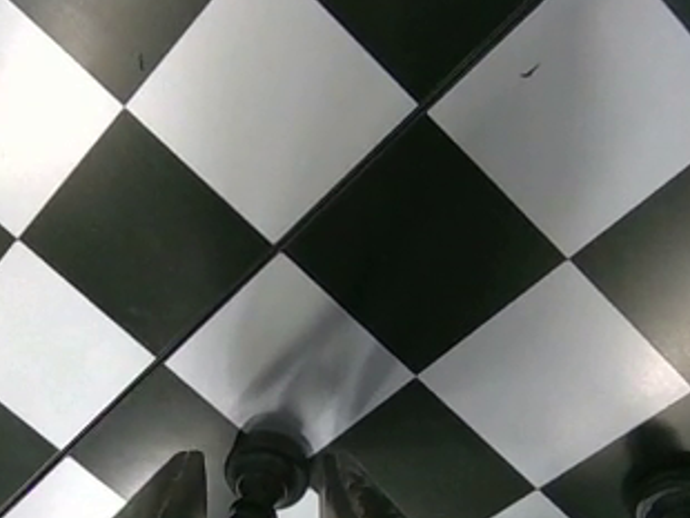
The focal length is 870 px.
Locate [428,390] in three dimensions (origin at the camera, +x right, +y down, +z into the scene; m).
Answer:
(0.014, 0.023, 0.150)

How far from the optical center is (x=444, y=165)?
0.134 m

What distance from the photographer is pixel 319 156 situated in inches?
5.33

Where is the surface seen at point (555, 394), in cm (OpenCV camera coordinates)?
(3.5, 2.3, 14.8)

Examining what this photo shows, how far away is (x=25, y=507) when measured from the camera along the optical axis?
0.561ft

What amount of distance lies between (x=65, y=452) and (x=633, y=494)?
105mm

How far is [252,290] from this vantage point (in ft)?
0.478

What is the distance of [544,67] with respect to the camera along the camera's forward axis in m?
0.127

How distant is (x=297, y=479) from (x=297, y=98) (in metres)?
0.067

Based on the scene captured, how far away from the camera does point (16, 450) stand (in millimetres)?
165

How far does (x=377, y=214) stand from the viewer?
138 millimetres

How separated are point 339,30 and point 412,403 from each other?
6.3cm

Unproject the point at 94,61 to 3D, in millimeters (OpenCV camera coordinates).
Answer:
(-38, -30, 133)

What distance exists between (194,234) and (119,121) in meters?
0.021

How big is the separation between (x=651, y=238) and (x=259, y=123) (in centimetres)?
6.1

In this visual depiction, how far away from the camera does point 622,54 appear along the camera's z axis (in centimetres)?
12.6

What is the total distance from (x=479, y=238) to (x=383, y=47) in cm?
3.2

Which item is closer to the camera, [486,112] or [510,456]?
[486,112]

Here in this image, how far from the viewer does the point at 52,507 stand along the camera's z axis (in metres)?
0.170
